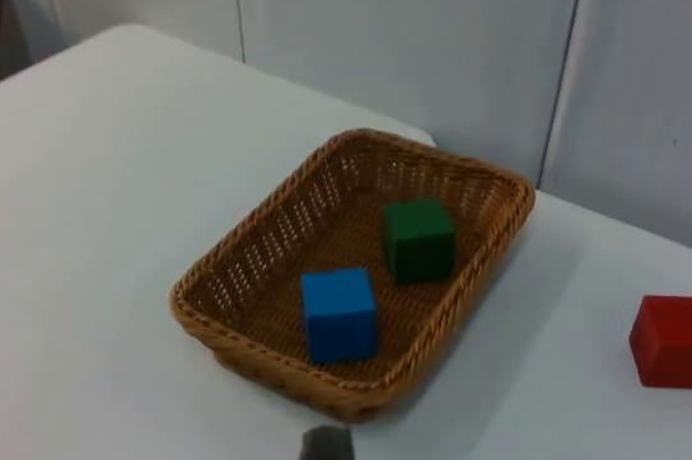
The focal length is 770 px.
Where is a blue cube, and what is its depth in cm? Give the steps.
Location: (337, 299)
Opposite edges: (336, 271), (343, 360)
Apparent size = √((343 − 336)² + (360 − 271)²) = 89 px
True size ≈ 6.8 cm
Depth = focal length × true size ÷ apparent size = 770 × 6.8 ÷ 89 = 58.8 cm
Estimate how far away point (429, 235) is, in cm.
62.0
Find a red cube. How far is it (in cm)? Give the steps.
Location: (668, 328)
Opposite edges: (666, 296), (666, 386)
Apparent size = 386 − 296 = 90 px
True size ≈ 6.6 cm
Depth = focal length × true size ÷ apparent size = 770 × 6.6 ÷ 90 = 56.5 cm
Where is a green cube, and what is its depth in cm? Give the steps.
Location: (419, 230)
Opposite edges: (414, 201), (424, 282)
Apparent size = √((424 − 414)² + (282 − 201)²) = 82 px
True size ≈ 6.8 cm
Depth = focal length × true size ÷ apparent size = 770 × 6.8 ÷ 82 = 63.9 cm
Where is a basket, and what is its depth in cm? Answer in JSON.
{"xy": [238, 300], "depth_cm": 63.1}
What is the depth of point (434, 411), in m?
0.57
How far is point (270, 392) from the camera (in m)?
0.59
